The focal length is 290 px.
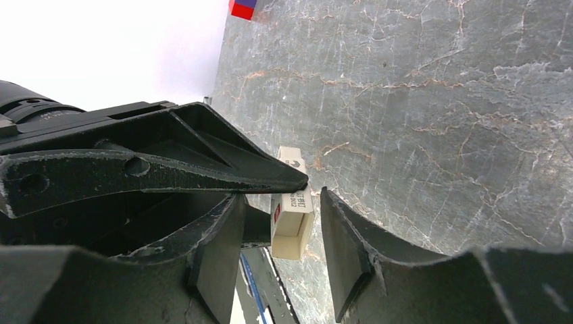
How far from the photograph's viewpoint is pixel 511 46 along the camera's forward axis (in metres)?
0.126

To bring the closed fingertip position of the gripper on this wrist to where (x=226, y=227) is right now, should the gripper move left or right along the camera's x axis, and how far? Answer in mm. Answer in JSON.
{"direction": "left", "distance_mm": 20}

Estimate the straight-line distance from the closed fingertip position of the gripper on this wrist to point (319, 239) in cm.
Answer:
11.4

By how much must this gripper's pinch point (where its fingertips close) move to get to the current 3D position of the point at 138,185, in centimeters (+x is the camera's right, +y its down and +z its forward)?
(-6.0, -0.7, -2.8)

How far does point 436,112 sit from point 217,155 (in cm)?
11.9

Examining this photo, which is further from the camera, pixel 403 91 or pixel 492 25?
pixel 403 91

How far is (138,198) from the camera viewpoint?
157mm

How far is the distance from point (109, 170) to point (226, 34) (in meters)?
0.539

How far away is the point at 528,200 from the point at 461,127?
1.71 inches

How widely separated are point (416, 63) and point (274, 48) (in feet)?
0.749

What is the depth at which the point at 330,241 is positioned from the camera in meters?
0.124

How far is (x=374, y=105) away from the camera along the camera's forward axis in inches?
7.86

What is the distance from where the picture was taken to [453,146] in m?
0.147

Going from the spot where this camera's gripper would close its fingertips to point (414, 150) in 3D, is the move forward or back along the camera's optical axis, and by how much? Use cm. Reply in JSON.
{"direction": "forward", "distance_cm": 1.9}

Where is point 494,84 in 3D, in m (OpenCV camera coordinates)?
(0.095, -0.036, 0.131)

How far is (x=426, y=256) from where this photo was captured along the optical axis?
2.62 inches

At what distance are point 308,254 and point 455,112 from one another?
0.171 metres

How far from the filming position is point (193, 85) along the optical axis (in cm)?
72.6

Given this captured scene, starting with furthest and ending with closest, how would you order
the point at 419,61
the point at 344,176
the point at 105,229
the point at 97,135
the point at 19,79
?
the point at 19,79
the point at 344,176
the point at 419,61
the point at 105,229
the point at 97,135

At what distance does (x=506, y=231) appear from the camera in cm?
12.3

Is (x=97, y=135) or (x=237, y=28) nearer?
(x=97, y=135)

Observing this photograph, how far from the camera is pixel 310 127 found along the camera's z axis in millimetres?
274

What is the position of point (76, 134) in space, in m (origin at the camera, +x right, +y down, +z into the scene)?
(-0.082, -0.011, 0.114)

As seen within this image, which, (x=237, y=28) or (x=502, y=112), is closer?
(x=502, y=112)

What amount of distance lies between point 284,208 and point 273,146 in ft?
0.699

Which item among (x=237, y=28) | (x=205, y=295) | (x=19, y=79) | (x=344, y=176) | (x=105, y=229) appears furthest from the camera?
(x=19, y=79)

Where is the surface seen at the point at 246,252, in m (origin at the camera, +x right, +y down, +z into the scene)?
(-0.052, 0.122, 0.395)
